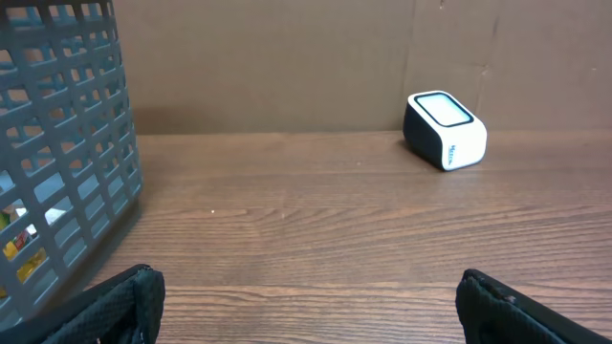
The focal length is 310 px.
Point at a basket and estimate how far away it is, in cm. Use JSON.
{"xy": [57, 143], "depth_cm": 23.8}
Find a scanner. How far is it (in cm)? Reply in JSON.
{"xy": [447, 129], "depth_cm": 46.2}
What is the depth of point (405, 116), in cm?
51.9
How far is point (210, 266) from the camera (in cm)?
32.3
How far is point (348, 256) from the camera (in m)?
0.33
